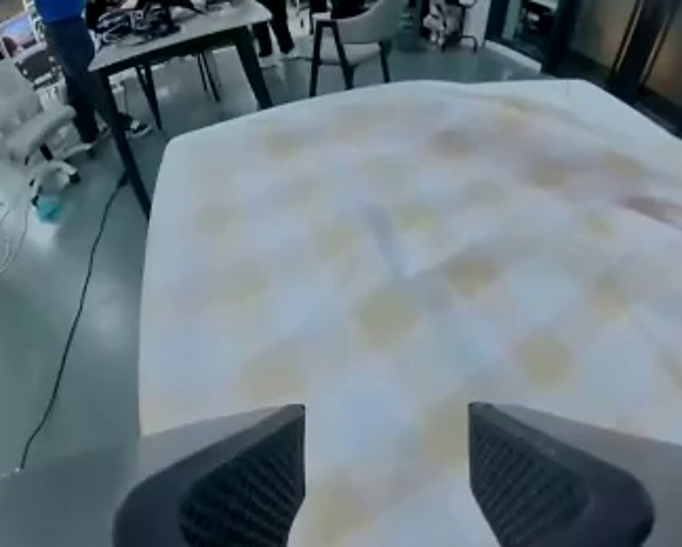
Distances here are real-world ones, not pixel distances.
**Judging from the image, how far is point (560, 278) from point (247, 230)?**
22.6 cm

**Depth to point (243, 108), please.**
194.5 cm

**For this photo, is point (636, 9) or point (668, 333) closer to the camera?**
point (668, 333)

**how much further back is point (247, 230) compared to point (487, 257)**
3.2 cm

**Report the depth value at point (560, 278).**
18.5 cm

